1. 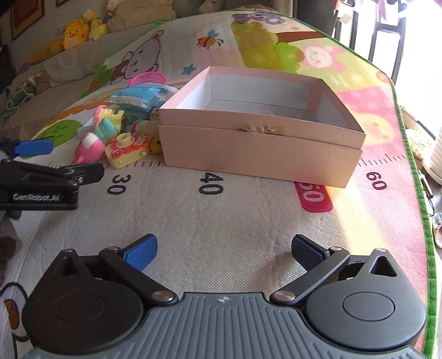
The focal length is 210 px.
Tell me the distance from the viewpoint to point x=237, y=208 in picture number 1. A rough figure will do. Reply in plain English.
The distance between the lens and point x=237, y=208 in picture number 1 is 0.18 m.

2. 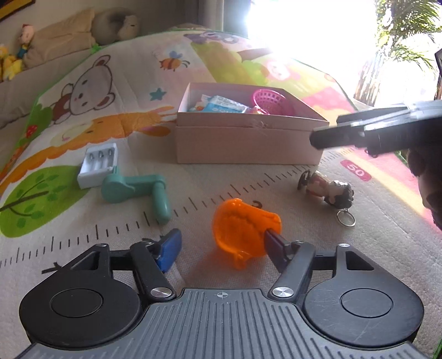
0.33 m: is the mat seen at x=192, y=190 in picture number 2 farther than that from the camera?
nope

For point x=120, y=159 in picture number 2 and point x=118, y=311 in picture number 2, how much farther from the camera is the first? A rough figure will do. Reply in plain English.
Along the optical axis, point x=120, y=159 in picture number 2 is offset behind point x=118, y=311 in picture number 2 by 0.21 m.

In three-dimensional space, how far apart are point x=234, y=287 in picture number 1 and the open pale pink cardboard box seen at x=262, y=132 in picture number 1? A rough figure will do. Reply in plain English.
Point x=234, y=287 in picture number 1 and the open pale pink cardboard box seen at x=262, y=132 in picture number 1 sit about 0.13 m from each other.

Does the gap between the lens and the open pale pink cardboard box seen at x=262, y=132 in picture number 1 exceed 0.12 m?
yep

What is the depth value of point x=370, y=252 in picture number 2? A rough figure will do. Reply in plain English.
The z-distance from the camera to point x=370, y=252 in picture number 2 is 0.16 m.

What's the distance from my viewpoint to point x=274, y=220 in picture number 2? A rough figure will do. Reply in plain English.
Relative to the camera, point x=274, y=220 in picture number 2 sits at a depth of 0.14 m.

